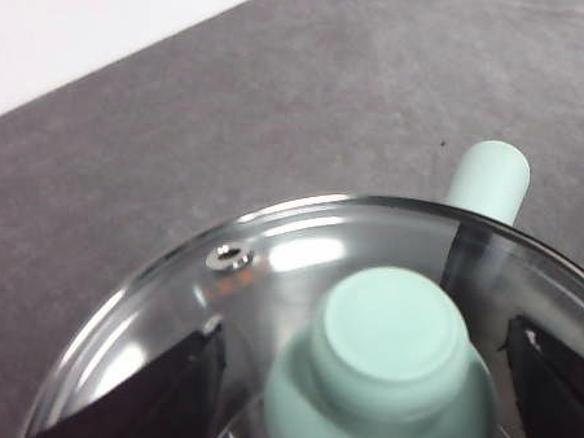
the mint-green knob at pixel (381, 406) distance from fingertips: 1.9 centimetres.
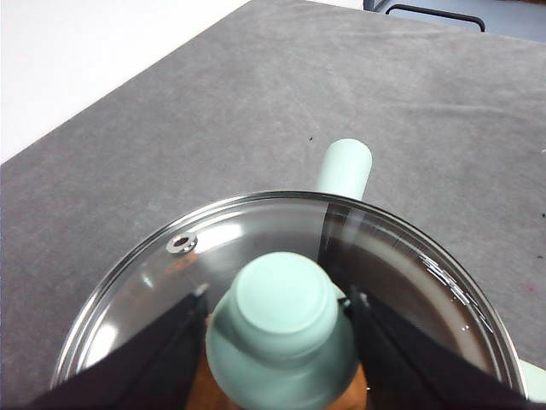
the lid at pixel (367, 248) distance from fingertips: 6.0 centimetres.
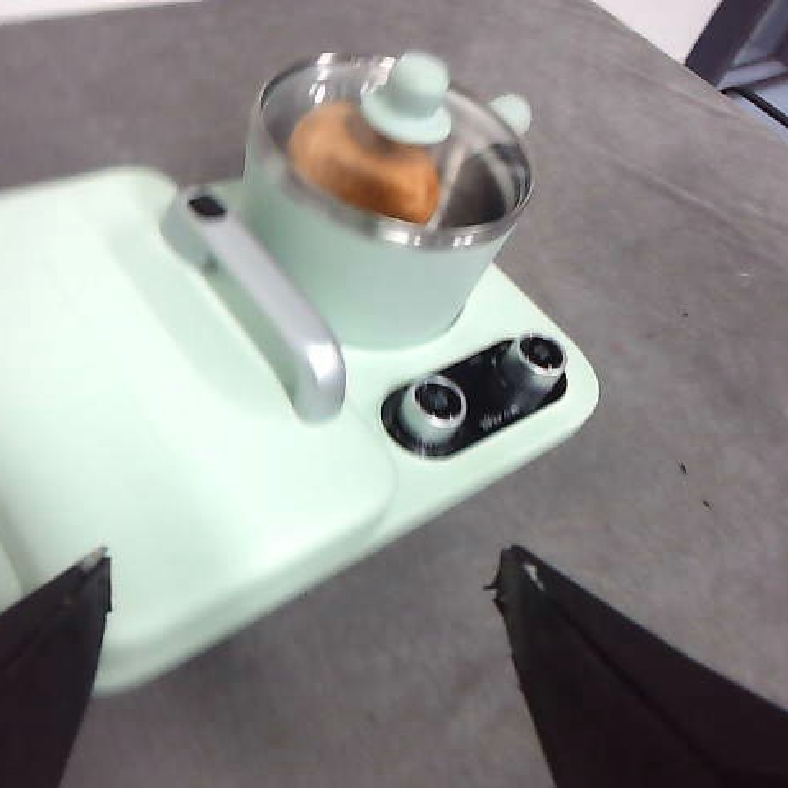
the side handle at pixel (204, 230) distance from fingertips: 27.0 centimetres.
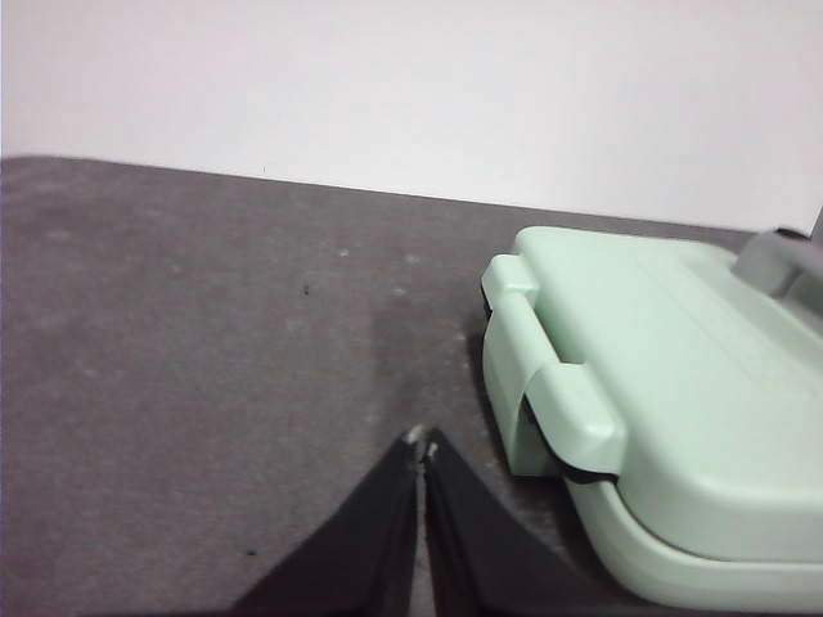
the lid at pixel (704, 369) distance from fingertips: 19.1 centimetres.
